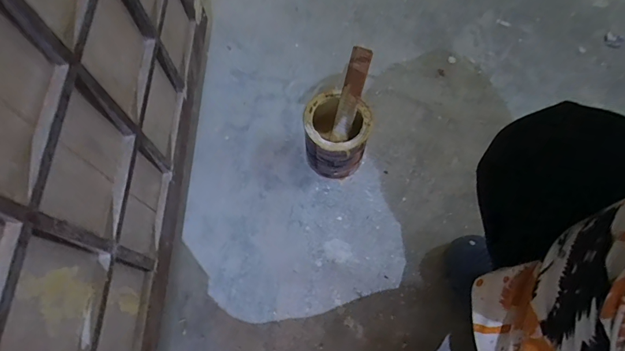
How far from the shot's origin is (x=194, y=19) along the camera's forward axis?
697mm

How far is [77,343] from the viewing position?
1.288ft

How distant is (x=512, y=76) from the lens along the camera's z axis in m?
0.773

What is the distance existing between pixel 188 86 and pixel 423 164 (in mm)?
438

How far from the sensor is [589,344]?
0.744ft

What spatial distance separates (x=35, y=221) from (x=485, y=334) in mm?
375

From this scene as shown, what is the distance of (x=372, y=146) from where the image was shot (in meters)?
0.712

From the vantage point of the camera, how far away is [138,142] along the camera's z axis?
0.496 metres

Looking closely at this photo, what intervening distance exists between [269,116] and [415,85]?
0.288m

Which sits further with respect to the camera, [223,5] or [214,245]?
[223,5]

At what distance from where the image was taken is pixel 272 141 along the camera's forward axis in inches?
28.48

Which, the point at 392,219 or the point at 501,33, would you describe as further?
the point at 501,33

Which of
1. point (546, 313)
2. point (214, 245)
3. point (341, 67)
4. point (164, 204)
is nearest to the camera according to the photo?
point (546, 313)

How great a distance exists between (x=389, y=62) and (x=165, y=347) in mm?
650

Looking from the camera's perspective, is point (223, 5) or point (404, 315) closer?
point (404, 315)

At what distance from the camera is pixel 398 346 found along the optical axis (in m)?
0.600

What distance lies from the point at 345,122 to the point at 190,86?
0.280m

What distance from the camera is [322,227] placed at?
663 millimetres

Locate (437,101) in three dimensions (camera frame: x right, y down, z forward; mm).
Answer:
(239, -142, 745)

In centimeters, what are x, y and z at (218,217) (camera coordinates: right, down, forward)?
(-16.2, 7.2, 67.3)

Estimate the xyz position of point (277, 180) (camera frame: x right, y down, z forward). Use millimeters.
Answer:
(-62, 10, 692)

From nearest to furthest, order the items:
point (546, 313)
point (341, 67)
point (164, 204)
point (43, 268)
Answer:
point (546, 313) < point (43, 268) < point (164, 204) < point (341, 67)

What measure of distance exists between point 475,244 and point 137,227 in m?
0.494
